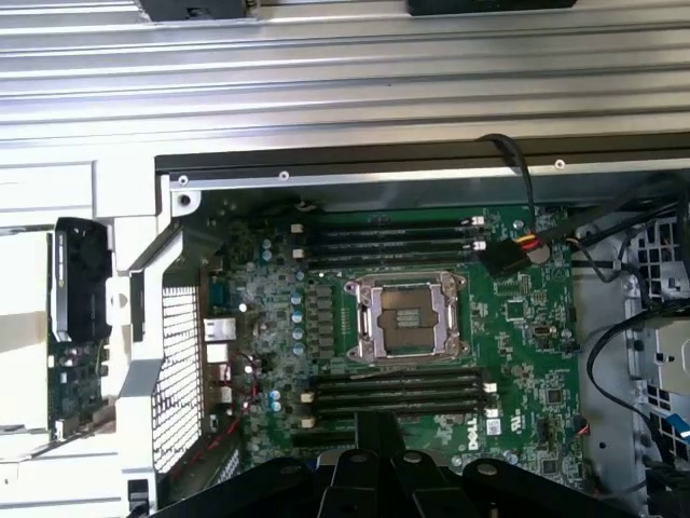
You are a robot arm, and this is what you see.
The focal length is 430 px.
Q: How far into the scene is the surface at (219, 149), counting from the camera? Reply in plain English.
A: From where the picture was taken, the surface at (219, 149) is about 38.2 centimeters away.
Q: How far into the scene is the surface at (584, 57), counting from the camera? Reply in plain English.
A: From where the picture was taken, the surface at (584, 57) is about 38.7 centimeters away.
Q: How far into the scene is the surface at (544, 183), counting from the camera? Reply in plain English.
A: From where the picture was taken, the surface at (544, 183) is about 24.2 centimeters away.
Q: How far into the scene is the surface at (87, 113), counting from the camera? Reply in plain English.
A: From where the picture was taken, the surface at (87, 113) is about 38.4 centimeters away.
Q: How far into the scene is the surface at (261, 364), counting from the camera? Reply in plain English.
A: From where the picture was taken, the surface at (261, 364) is about 35.2 centimeters away.
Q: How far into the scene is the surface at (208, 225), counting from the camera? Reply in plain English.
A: From where the picture was taken, the surface at (208, 225) is about 26.9 centimeters away.
